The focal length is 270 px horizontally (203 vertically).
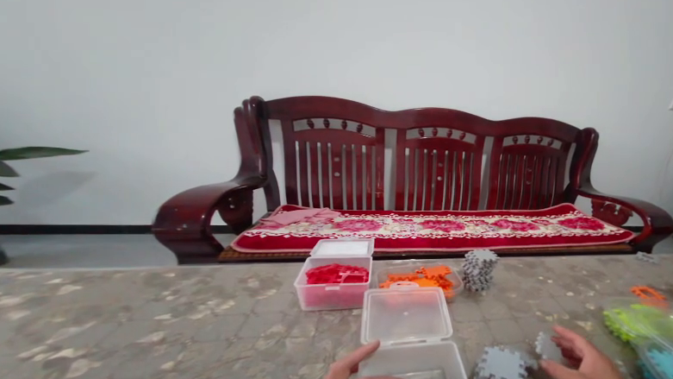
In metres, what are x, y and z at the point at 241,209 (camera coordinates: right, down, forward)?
(-0.335, 0.114, 1.249)

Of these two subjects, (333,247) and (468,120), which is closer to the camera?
(333,247)

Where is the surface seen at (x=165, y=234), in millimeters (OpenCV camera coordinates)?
(-450, 181, 985)

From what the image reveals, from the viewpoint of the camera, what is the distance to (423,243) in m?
0.92

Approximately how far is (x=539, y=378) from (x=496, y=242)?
26.84 inches

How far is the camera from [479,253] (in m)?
0.48

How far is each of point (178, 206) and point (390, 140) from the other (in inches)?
33.72

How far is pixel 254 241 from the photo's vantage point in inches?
40.66

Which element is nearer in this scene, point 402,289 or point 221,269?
point 402,289

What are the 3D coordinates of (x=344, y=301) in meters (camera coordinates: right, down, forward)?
(0.011, 0.262, 0.481)

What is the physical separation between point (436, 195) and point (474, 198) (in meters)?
0.21

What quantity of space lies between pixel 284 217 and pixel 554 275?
107.6 cm

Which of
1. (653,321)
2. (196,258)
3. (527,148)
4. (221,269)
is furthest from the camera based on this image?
(527,148)

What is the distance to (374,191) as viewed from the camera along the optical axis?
4.565 ft

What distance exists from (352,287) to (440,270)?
0.17m

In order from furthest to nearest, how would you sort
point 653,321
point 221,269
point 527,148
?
point 527,148 → point 221,269 → point 653,321

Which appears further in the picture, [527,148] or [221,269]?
[527,148]

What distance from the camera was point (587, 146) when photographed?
3.654 ft

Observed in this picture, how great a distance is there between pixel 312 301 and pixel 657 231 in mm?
1312

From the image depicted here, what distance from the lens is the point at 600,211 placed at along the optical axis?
1.00 meters

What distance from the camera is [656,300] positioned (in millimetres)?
340

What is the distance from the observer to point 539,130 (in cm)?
121.9

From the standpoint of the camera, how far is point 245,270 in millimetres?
664
